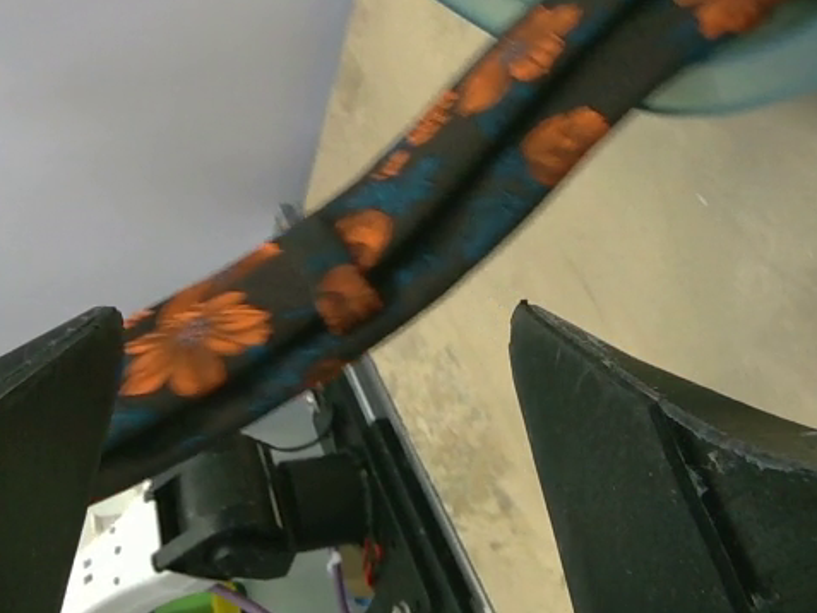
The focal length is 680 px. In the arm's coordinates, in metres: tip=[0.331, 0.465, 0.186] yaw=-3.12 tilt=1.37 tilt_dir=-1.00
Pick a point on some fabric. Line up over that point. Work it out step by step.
Fabric: at (274, 324)
Going straight down, the gripper lands at: (815, 312)
Error right in the image ≈ -0.025 m
Error up in the image ≈ -0.002 m
Image right, in the arm's axes = (cos(yaw), sin(yaw)) = (cos(-3.12), sin(-3.12)) = (-1.000, -0.022)
Image up, in the arm's axes = (-sin(yaw), cos(yaw)) = (0.022, -1.000)
Move = error right * image right + error up * image up = -0.025 * (-1.000, -0.022) + (-0.002) * (0.022, -1.000) = (0.025, 0.003) m
Goal = tip + move = (0.331, 0.465) + (0.025, 0.003) = (0.356, 0.468) m
Distance to move = sqrt(0.025^2 + 0.003^2) = 0.025 m
Already lined up (within 0.02 m)? 0.025 >= 0.02, so no
